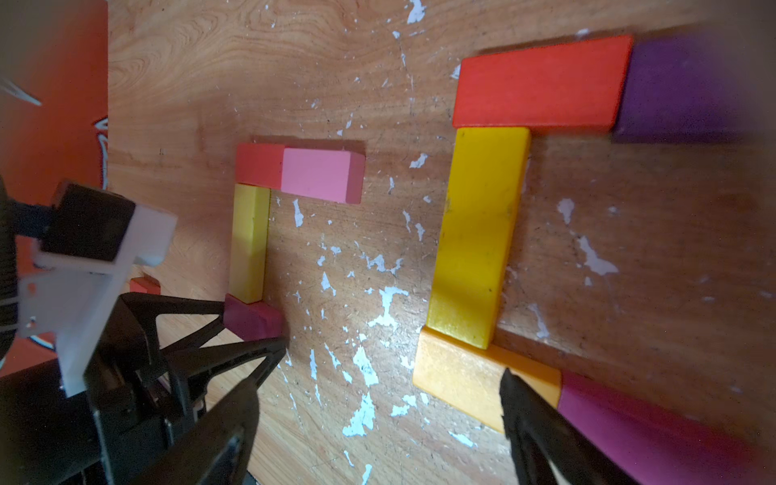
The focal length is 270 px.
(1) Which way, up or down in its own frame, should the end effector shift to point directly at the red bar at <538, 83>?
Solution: Up
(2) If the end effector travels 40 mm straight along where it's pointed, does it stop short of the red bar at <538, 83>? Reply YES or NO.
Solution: YES
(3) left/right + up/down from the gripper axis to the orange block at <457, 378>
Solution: Right by 0.036 m / down by 0.024 m
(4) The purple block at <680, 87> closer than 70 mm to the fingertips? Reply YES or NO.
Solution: NO
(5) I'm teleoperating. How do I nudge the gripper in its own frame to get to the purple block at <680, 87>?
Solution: Right by 0.094 m / up by 0.089 m / forward by 0.034 m
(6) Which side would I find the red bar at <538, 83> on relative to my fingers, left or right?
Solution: Right
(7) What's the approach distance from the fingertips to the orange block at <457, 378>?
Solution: 0.024 m
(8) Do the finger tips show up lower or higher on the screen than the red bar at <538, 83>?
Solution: Lower
